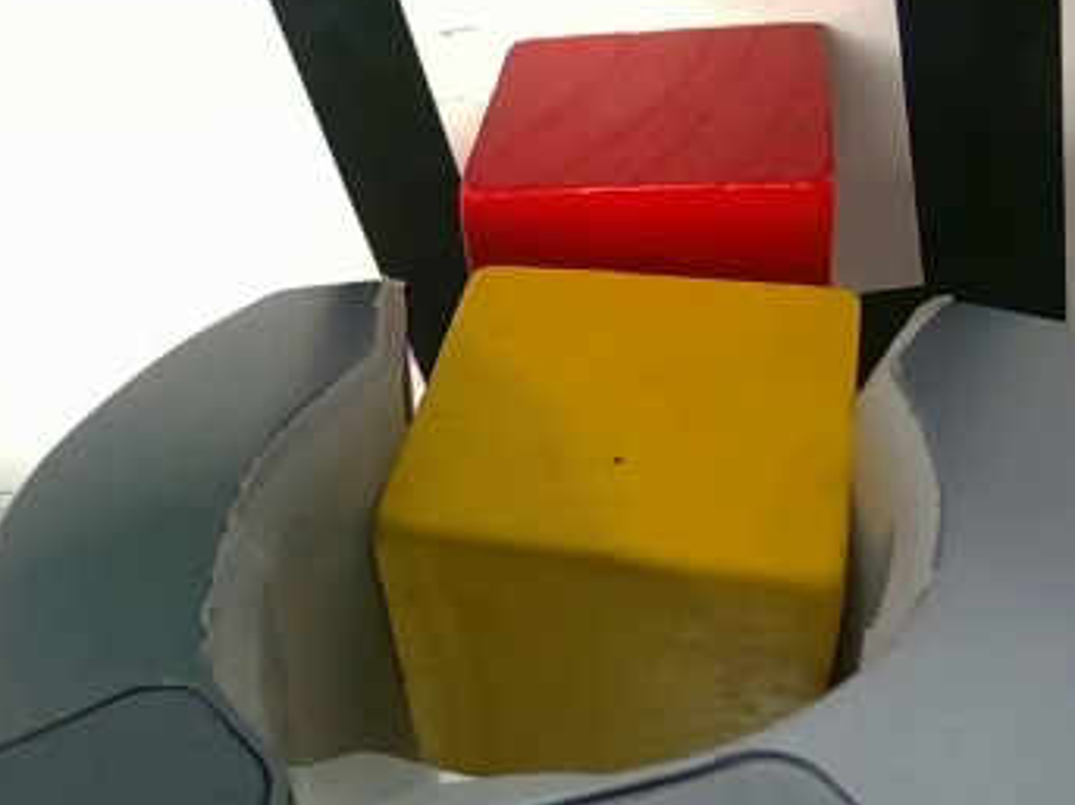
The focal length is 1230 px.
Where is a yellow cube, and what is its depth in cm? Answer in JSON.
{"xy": [612, 515], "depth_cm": 10.3}
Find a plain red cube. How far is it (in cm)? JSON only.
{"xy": [669, 155], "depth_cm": 13.5}
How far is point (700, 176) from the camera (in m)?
0.131
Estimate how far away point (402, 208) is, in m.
0.187
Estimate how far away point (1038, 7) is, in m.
0.146
